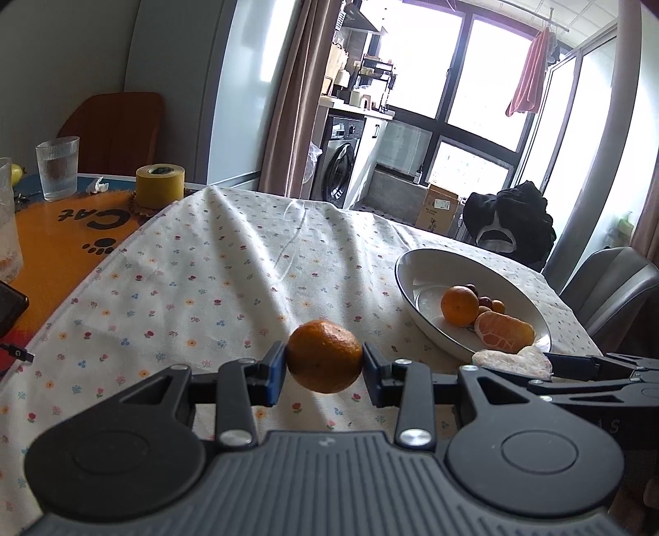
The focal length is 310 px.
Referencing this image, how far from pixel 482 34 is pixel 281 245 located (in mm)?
2949

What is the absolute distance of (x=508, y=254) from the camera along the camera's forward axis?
1132mm

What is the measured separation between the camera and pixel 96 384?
6.34 inches

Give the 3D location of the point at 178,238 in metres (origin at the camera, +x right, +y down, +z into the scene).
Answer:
(-0.176, -0.043, 0.335)

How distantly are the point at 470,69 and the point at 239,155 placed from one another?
236.2 centimetres

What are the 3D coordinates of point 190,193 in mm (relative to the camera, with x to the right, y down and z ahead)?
(-229, -139, 472)

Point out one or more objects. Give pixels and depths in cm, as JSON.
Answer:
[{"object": "whole mandarin", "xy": [324, 357], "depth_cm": 12.9}]

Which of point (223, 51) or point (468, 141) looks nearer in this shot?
point (223, 51)

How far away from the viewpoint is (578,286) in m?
0.98

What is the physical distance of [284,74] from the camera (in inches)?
38.79

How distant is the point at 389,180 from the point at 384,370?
9.401ft

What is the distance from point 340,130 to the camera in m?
1.64

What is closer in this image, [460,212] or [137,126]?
[137,126]

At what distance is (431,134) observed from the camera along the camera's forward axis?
250.4 centimetres

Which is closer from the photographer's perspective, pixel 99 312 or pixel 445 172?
pixel 99 312

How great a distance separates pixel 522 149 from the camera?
2.13 m

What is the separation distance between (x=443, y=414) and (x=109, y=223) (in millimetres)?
450

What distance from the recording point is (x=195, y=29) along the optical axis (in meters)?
0.66
